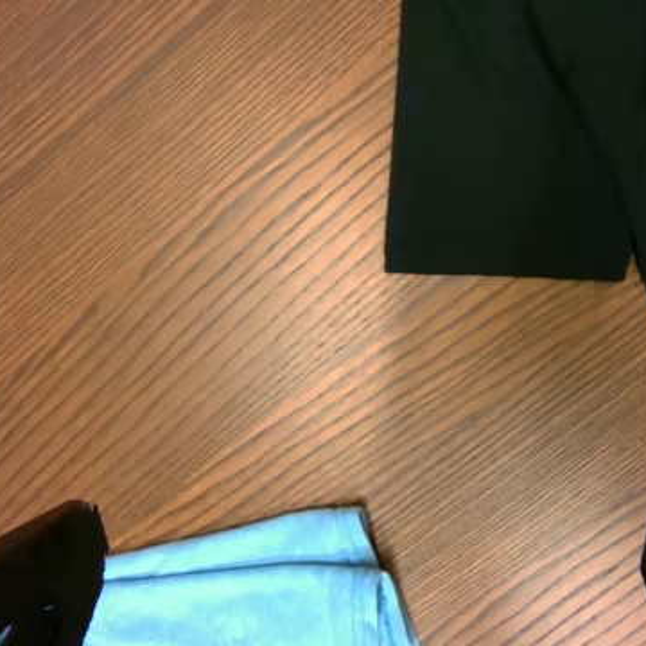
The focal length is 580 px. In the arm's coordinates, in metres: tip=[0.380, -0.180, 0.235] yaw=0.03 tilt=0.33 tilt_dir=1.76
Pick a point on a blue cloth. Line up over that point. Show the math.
Blue cloth: at (280, 582)
Where the gripper would land: (398, 336)
Error right in the image ≈ -0.071 m
Error up in the image ≈ -0.153 m
Image right, in the arm's axes = (cos(yaw), sin(yaw)) = (cos(0.03), sin(0.03)) = (1.000, 0.030)
Image up, in the arm's axes = (-sin(yaw), cos(yaw)) = (-0.030, 1.000)
Move = error right × image right + error up × image up = -0.071 × (1.000, 0.030) + (-0.153) × (-0.030, 1.000) = (-0.066, -0.155) m
New position = tip + move = (0.380, -0.180) + (-0.066, -0.155) = (0.314, -0.335) m
Length of the move = √((-0.066)² + (-0.155)²) = 0.168 m
Lined up already (within 0.02 m)? 0.168 ≥ 0.02, so no
